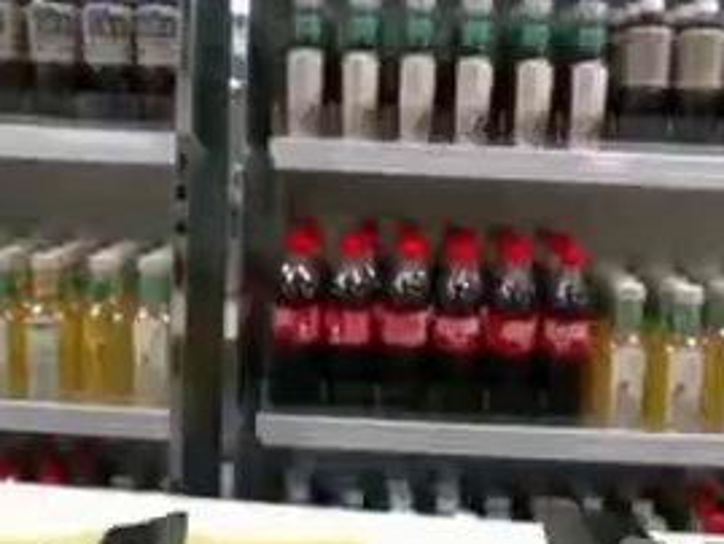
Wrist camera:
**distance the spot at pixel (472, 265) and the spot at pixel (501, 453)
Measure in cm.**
24.7

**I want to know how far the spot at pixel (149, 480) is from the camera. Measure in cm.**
131.8

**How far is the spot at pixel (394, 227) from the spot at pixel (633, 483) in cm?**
53.7

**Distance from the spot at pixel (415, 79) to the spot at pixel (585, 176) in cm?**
25.1

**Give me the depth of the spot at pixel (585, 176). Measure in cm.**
115.0

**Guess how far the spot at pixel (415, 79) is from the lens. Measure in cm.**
118.1

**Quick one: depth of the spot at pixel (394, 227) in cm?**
141.7

